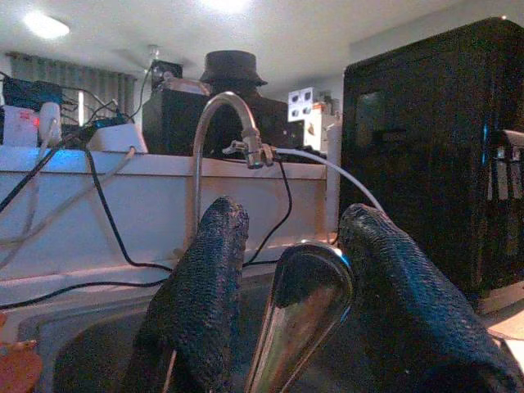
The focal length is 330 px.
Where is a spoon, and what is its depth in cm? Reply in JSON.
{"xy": [299, 314], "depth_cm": 9.1}
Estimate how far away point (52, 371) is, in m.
0.34
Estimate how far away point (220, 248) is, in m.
0.07
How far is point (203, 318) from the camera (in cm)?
5.9
